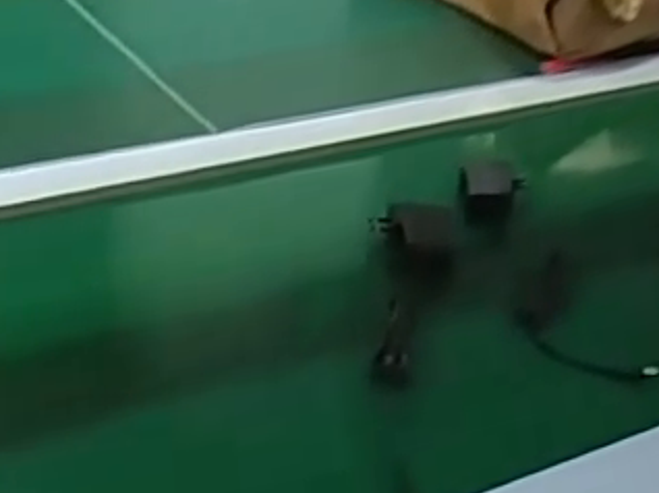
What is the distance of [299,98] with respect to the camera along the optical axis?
1.499 metres

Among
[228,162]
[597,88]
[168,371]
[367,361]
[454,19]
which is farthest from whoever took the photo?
[454,19]

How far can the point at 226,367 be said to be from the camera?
0.865m

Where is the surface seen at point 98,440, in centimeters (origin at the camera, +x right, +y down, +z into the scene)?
(-16.6, 13.9, 88.0)

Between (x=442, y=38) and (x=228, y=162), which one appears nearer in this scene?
(x=228, y=162)

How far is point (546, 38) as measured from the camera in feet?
4.143

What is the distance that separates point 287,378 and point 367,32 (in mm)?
721

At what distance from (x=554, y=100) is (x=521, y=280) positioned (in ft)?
0.959

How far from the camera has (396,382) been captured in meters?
0.786

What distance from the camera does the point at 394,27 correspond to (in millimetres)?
1435

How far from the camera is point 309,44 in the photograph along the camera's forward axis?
59.64 inches

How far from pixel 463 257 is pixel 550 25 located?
44.6 cm

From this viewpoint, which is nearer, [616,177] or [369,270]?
[369,270]

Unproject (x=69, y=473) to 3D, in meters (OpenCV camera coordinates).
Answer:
(-0.186, 0.162, 0.877)

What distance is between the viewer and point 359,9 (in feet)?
4.844

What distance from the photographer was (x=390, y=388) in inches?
30.80

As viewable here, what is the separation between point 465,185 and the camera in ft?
3.256

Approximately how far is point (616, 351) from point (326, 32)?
771 millimetres

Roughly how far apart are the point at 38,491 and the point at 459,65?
70.4 cm

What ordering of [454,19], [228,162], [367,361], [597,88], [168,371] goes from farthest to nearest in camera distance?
1. [454,19]
2. [597,88]
3. [228,162]
4. [168,371]
5. [367,361]

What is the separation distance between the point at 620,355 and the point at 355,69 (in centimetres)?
71.0

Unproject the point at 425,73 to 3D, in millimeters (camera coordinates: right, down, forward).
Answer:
(109, -195, 1390)

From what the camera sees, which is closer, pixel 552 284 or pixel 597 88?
pixel 552 284
